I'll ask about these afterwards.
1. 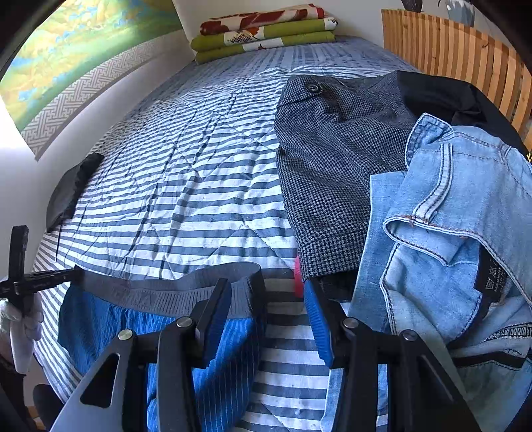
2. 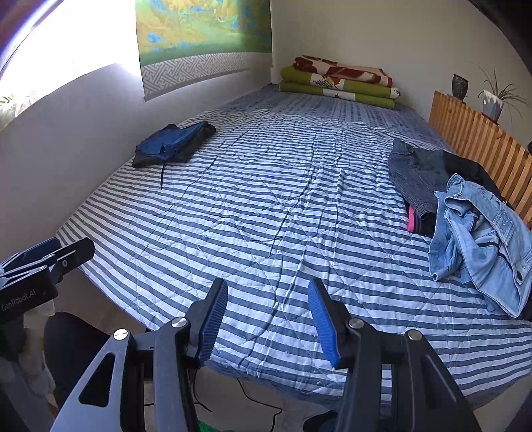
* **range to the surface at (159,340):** 6.7 cm
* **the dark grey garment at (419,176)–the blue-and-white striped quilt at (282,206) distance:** 34.2 cm
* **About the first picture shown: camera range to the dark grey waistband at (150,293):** 19.6 cm
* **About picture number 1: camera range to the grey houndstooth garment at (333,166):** 19.7 cm
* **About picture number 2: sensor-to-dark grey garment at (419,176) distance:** 37.7 cm
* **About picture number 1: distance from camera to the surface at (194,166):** 29.0 cm
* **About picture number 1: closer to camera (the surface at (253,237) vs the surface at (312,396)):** The surface at (312,396)
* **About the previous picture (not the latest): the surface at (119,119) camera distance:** 71.7 cm
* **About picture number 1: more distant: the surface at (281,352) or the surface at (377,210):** The surface at (281,352)
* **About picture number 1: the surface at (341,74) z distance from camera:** 38.9 cm
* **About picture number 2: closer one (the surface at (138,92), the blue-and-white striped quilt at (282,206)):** The blue-and-white striped quilt at (282,206)
